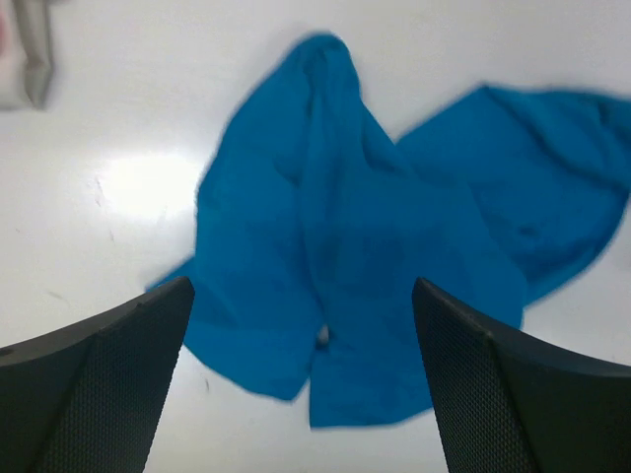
Prompt: Which of pixel (569, 254) or pixel (503, 384) is the shorter distance from the camera? Answer in a sentence.
Response: Pixel (503, 384) is closest.

Prompt: Tell me the distance from the camera to pixel (389, 55). Tell me briefly.
Response: 31 cm from the camera.

Prompt: Checking: how far is pixel (514, 194) from my camera right now? Tell me briefly.
Response: 33 cm.

